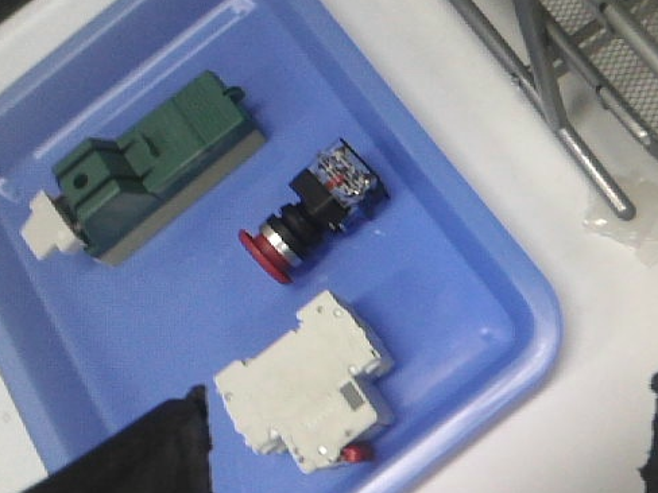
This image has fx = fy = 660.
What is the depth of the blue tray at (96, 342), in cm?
34.5
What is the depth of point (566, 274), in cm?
33.9
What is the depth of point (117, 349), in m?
0.379
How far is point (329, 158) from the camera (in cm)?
34.6
